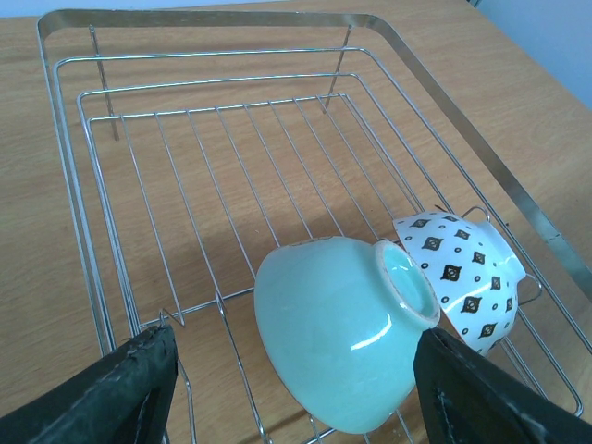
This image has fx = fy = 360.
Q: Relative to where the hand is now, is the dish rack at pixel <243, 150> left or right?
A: Left
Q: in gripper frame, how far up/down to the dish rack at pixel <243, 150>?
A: 2.8 centimetres down
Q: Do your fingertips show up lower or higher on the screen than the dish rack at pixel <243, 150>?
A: Lower
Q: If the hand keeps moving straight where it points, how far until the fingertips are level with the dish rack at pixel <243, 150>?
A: 29.9 centimetres
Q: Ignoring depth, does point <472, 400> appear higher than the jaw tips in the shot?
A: No
